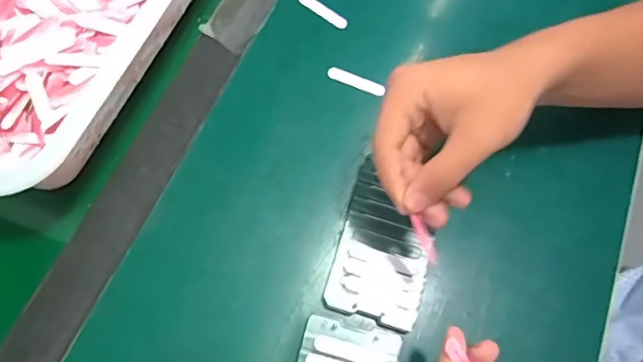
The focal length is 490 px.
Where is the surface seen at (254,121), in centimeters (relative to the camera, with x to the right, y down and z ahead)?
(-5.5, -4.8, 40.5)

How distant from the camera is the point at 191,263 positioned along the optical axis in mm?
365

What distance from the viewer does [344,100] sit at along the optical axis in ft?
1.39

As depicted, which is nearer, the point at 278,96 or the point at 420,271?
the point at 420,271

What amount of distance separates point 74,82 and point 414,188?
25.2 cm

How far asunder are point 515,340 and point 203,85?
31.5 centimetres

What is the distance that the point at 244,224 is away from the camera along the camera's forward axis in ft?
1.24

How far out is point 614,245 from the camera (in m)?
0.39

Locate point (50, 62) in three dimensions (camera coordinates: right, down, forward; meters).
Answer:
(-0.194, -0.085, 0.353)

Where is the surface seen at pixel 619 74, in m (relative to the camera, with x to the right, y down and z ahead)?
(0.207, -0.074, 0.344)

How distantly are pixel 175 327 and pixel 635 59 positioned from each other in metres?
0.37

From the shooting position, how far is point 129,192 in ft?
1.25

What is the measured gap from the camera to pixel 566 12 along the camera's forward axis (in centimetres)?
48.4

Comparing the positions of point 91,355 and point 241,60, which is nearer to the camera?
point 91,355

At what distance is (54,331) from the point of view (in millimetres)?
344

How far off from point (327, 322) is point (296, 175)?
0.12m

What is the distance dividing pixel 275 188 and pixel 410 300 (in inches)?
5.22

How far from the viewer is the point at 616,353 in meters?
0.38

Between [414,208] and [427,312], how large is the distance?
96 millimetres

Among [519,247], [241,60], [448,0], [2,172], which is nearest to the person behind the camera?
[2,172]

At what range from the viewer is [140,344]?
1.130 ft

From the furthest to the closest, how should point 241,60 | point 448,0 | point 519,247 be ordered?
1. point 448,0
2. point 241,60
3. point 519,247
